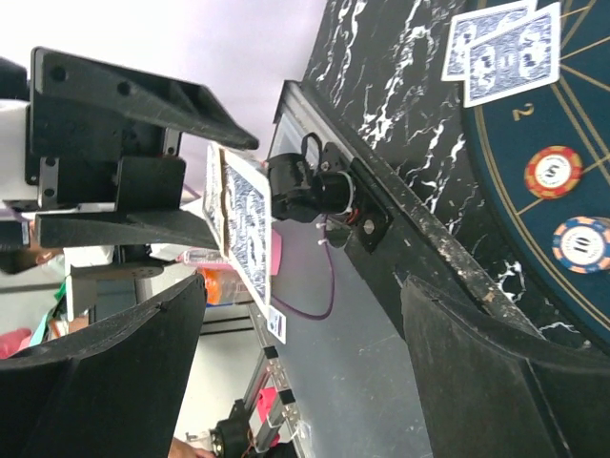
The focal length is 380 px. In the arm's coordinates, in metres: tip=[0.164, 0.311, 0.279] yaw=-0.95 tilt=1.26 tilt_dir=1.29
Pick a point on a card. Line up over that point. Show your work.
Card: pixel (513, 61)
Going straight down, the gripper lands at: (603, 259)
Error right in the picture ~ -0.079 m
Error up in the picture ~ 0.171 m
Picture right, in the arm's axes = (cos(yaw), sin(yaw)) = (cos(-0.95), sin(-0.95)) = (0.582, -0.813)
Picture up, in the arm's axes = (-sin(yaw), cos(yaw)) = (0.813, 0.582)
Move = error right * picture right + error up * picture up = -0.079 * (0.582, -0.813) + 0.171 * (0.813, 0.582) = (0.093, 0.164) m
Goal = tip + move = (0.164, 0.311) + (0.093, 0.164) = (0.257, 0.475) m
Length of the move = sqrt(0.093**2 + 0.164**2) = 0.189 m
Lined up before the move (within 0.02 m)? 0.189 >= 0.02, so no
